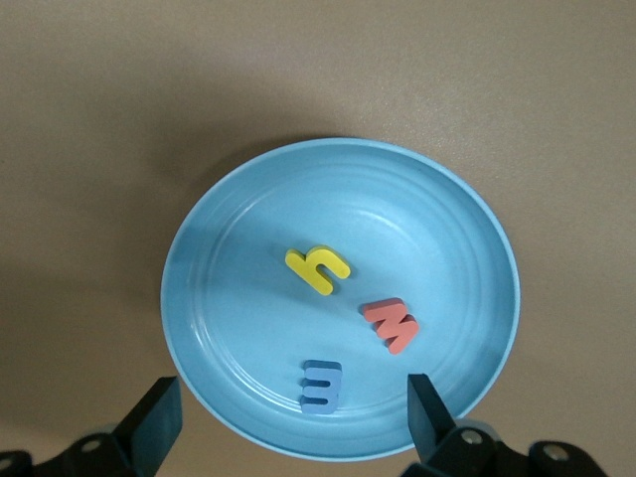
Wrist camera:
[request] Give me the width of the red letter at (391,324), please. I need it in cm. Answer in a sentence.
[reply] The red letter at (391,324) is approximately 2.3 cm in width.
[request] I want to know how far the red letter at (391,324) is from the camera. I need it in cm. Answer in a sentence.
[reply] Along the camera's viewing axis, the red letter at (391,324) is 22.7 cm out.
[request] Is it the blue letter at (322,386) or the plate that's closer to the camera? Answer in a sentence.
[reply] Comparing the blue letter at (322,386) and the plate, the smaller distance from the camera belongs to the plate.
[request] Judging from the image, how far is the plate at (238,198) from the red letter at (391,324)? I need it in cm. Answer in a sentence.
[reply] The Euclidean distance from the plate to the red letter at (391,324) measures 11.4 cm.
